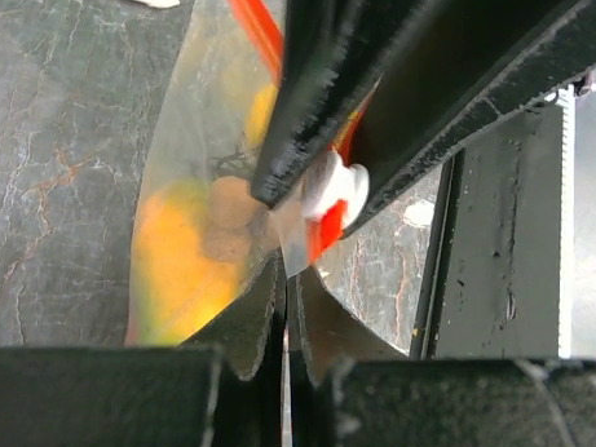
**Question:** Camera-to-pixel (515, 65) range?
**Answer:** 3.4 inches

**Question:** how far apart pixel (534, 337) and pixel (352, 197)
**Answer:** 15.8 inches

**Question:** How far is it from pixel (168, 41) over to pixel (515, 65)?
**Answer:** 16.6 inches

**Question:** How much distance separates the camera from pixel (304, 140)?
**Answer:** 3.9 inches

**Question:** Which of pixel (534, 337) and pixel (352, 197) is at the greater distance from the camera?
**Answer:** pixel (534, 337)

